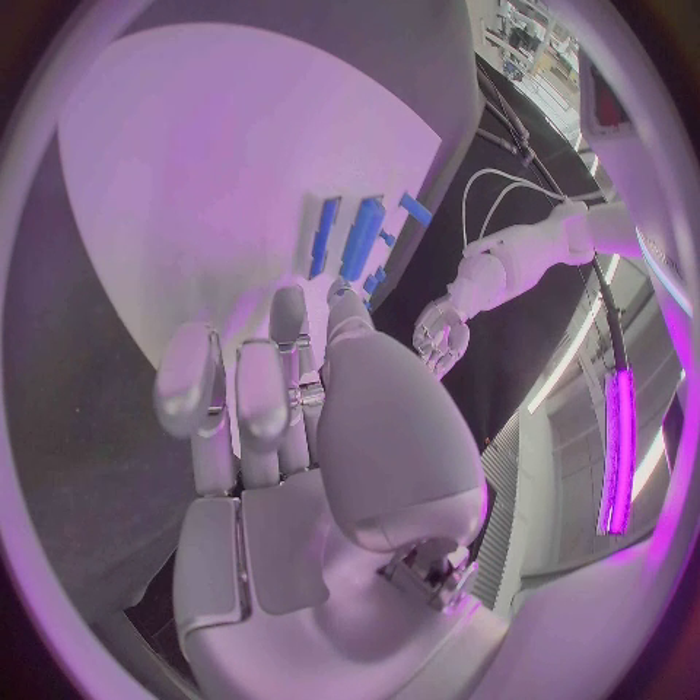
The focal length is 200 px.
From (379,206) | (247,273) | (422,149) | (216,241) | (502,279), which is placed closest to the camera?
(216,241)

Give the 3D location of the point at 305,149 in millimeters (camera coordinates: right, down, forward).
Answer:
(-21, -88, 86)

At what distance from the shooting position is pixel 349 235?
0.528 feet

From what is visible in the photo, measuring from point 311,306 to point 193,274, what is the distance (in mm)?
146

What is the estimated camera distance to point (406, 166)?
0.636 ft

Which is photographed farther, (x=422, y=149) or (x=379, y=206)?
(x=422, y=149)

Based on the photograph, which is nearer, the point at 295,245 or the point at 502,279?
the point at 295,245

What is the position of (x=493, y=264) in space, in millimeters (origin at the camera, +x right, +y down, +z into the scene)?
(291, -131, 304)

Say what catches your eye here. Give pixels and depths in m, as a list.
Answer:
- wide blue block (362, 238): 0.157 m

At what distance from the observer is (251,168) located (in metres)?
0.07

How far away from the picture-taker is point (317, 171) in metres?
0.10

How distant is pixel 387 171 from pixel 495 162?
0.66 m

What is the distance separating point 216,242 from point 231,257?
1.3 centimetres

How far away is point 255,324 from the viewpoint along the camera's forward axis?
0.490 ft

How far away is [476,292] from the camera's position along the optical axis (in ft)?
1.05

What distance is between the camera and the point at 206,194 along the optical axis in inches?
2.38

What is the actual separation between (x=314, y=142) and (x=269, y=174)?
32mm

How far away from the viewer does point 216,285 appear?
0.308ft
